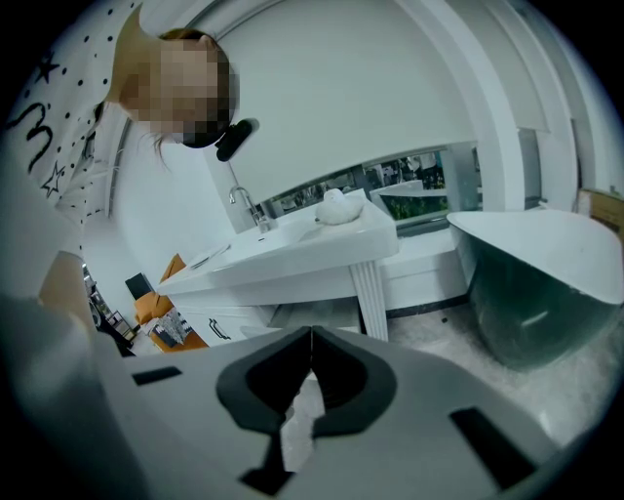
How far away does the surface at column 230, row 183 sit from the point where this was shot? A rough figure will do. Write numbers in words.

Eighty-four centimetres.

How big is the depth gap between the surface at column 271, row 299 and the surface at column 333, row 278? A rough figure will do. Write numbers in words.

Six centimetres.

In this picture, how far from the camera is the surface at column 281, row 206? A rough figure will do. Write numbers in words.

One hundred eighteen centimetres.

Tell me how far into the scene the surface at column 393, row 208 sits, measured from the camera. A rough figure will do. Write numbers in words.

One hundred thirty-two centimetres.

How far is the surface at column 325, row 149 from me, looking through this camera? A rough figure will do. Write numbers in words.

Sixty-eight centimetres.

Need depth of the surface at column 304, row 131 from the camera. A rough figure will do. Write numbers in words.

Sixty-five centimetres.

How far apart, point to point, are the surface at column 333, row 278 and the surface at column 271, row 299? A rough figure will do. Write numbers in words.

Sixteen centimetres.

